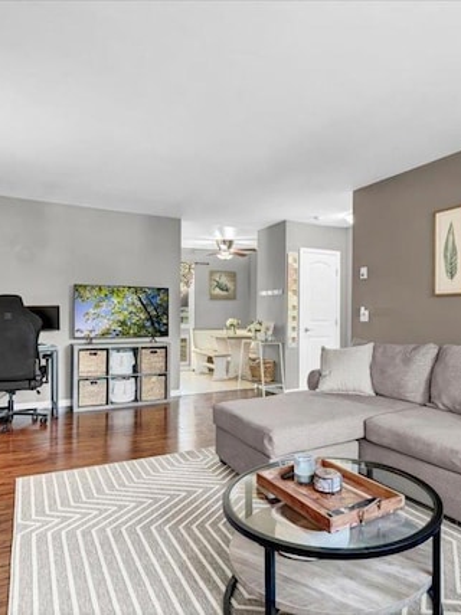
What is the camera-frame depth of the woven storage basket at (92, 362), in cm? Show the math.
Edges: (77, 362), (107, 362)
True size across the view ~ 34.9 cm
Size in pixels = 107 - 77 = 30 px
Focal length ~ 460 px
Depth = focal length * true size / size in pixels = 460 * 34.9 / 30 = 535.1 cm
